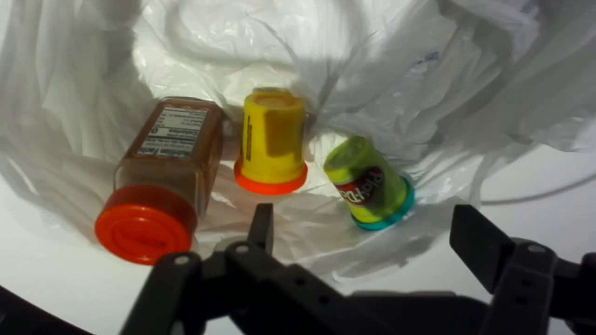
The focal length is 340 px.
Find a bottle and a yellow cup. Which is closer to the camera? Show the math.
Bottle: pixel (152, 213), depth ≈ 15.1 cm
Yellow cup: pixel (270, 168), depth ≈ 21.4 cm
Compare the depths: 15.1 < 21.4
Answer: bottle
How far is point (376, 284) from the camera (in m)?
0.370
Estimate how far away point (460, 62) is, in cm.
20.6
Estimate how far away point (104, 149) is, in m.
0.208
